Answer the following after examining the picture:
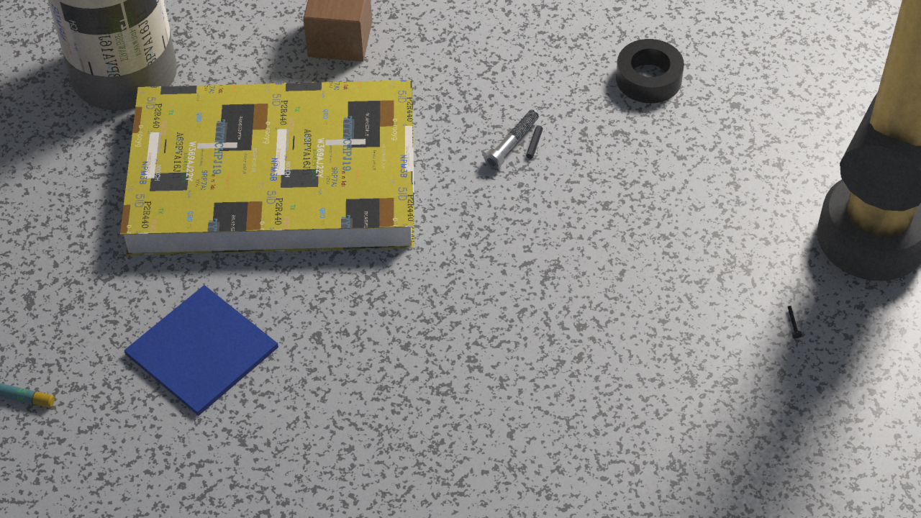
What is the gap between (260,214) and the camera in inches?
50.66

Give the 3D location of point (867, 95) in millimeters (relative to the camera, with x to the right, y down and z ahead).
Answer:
(331, -133, 1388)

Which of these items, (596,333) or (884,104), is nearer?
(884,104)

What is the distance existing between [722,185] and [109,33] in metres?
0.491

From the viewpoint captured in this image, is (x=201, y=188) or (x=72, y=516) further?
(x=201, y=188)

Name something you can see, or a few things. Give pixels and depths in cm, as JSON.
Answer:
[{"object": "bolt", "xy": [510, 140], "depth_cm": 134.8}]

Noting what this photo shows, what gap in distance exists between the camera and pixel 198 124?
1.343m

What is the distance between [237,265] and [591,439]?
0.303 m

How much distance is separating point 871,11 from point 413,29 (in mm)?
389

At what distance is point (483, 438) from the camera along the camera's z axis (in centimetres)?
119.7

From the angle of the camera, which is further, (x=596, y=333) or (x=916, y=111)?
(x=596, y=333)

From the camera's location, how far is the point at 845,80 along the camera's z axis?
1.399 meters

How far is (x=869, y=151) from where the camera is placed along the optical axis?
118.0 cm

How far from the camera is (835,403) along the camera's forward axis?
1211 mm

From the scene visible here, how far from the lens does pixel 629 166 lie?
134.6 cm

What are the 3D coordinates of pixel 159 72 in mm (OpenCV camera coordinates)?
(-244, -151, 1380)

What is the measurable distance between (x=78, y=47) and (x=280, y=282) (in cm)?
25.2

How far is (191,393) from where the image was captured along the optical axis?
3.990 ft
